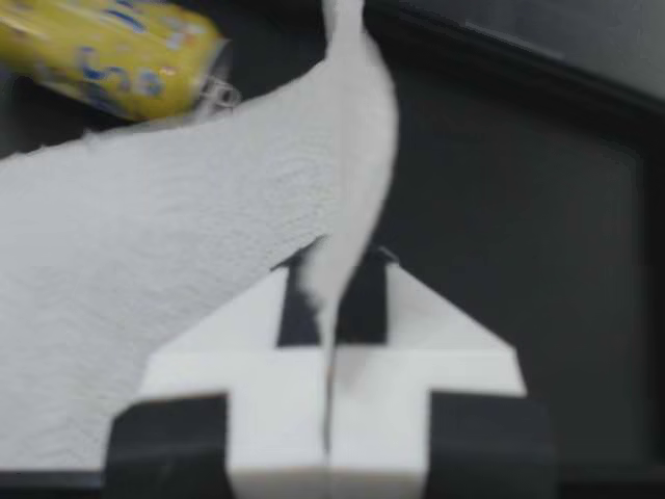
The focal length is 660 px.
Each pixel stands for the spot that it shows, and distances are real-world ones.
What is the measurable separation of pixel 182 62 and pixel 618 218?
11.21 inches

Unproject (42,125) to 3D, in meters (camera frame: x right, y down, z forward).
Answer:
(-0.158, -0.074, 0.363)

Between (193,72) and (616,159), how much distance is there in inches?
11.81

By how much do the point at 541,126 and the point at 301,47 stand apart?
0.585ft

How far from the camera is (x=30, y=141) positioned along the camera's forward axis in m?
0.35

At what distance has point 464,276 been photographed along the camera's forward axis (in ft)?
1.20

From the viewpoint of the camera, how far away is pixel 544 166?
1.446 feet

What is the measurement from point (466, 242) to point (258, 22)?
22.3 centimetres

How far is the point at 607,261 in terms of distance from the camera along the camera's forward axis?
40.0cm

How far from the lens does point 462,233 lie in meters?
0.39

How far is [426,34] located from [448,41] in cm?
1.7

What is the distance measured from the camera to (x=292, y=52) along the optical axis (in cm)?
45.6

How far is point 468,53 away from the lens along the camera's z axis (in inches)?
19.55

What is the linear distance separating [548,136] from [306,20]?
192 mm

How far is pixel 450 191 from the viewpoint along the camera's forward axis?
0.41 m

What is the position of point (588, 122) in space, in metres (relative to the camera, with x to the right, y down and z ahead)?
(0.193, -0.102, 0.492)

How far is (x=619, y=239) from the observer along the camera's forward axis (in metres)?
0.41

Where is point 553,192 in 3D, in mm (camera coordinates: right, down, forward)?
(144, -43, 426)
